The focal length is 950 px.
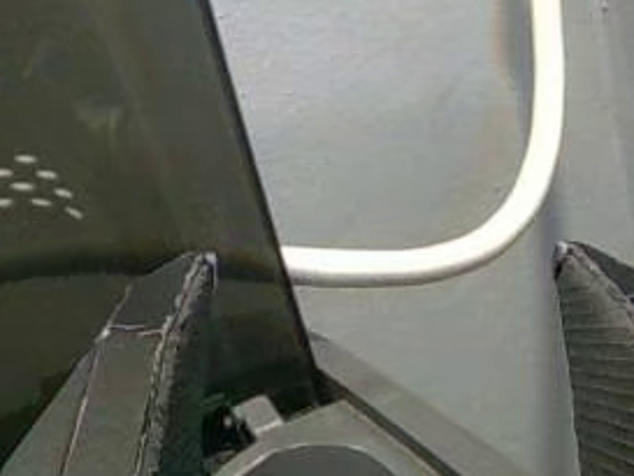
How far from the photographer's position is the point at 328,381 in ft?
1.468

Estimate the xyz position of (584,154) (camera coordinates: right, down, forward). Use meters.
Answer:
(0.204, -0.065, 0.737)

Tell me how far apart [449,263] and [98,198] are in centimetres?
17.6

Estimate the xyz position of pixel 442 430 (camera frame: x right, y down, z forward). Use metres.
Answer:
(0.051, 0.079, 0.401)

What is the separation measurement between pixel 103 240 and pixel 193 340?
1.050 ft

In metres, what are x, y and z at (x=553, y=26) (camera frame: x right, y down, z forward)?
(0.141, -0.127, 0.566)

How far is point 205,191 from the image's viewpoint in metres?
0.419

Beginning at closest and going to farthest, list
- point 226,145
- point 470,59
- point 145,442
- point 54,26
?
point 145,442
point 54,26
point 226,145
point 470,59

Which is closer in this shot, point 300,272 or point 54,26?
point 54,26

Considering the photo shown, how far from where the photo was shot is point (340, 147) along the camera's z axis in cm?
62.2

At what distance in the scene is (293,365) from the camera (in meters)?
0.444

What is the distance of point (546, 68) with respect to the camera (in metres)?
0.561

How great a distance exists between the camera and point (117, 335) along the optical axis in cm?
9.0

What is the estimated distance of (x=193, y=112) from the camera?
409 millimetres

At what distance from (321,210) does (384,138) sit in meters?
0.065

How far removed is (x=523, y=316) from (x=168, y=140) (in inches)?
16.17

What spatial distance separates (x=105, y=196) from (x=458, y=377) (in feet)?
1.285

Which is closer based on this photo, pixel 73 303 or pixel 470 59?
pixel 73 303

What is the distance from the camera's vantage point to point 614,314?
3.69 inches

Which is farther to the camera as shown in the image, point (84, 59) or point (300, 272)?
point (300, 272)

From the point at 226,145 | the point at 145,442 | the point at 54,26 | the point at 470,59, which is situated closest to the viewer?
the point at 145,442

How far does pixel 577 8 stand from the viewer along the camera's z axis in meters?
0.703
